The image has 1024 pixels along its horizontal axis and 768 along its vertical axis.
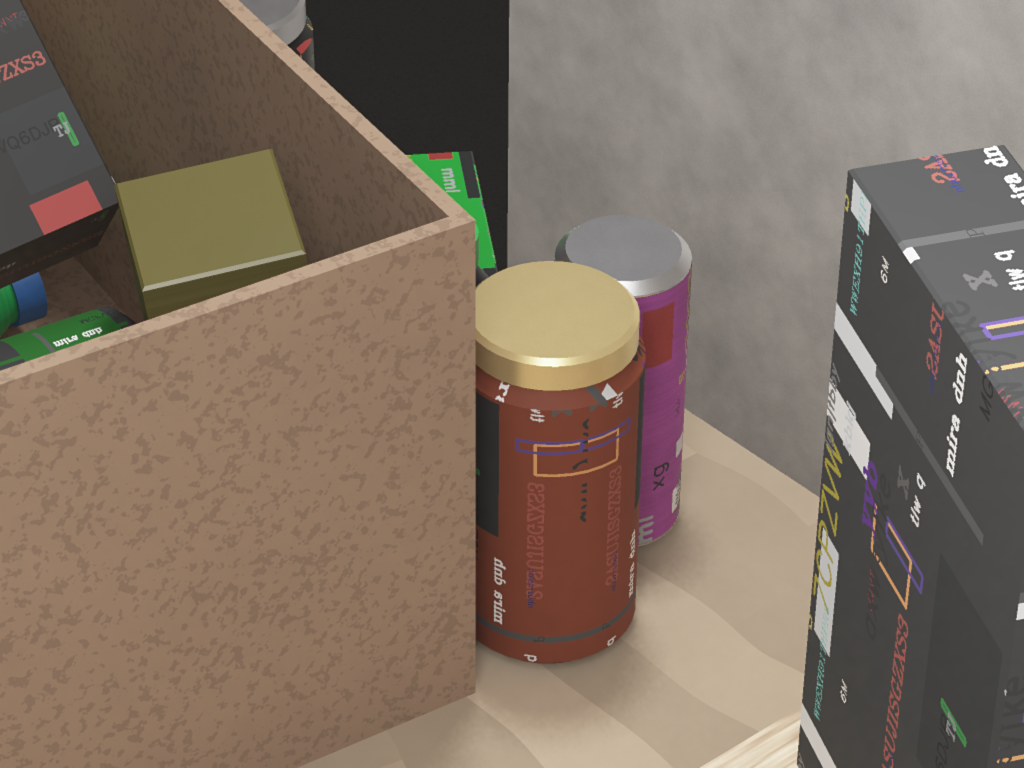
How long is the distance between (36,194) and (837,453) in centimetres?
55.0

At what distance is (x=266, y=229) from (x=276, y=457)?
0.079 metres

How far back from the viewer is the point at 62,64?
4.471 ft

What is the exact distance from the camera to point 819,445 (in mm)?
1829

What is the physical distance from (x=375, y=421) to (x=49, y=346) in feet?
0.398

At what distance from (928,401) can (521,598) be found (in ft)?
1.927

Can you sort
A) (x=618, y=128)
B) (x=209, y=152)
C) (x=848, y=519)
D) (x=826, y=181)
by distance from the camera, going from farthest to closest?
(x=618, y=128), (x=826, y=181), (x=209, y=152), (x=848, y=519)

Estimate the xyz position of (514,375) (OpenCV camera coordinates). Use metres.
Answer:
(0.001, -0.003, 1.136)

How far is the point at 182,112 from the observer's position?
1.259 m

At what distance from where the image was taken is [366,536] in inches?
44.46

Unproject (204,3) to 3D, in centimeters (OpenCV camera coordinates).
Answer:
(-11.8, -14.6, 120.3)

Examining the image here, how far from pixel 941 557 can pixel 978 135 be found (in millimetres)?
1018

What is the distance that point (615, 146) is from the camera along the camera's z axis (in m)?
1.861

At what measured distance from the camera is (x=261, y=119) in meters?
1.192

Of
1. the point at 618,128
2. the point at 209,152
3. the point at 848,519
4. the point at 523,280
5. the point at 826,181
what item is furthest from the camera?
the point at 618,128

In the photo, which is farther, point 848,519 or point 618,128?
point 618,128

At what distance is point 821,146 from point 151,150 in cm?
52.4

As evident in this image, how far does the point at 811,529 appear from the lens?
1.288 meters

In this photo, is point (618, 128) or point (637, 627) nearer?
point (637, 627)

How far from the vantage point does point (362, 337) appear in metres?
1.076

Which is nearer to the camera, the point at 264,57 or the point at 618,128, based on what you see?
the point at 264,57

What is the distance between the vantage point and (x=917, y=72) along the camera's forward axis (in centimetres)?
163.5

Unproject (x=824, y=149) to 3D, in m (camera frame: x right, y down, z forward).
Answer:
(0.171, -0.128, 1.717)
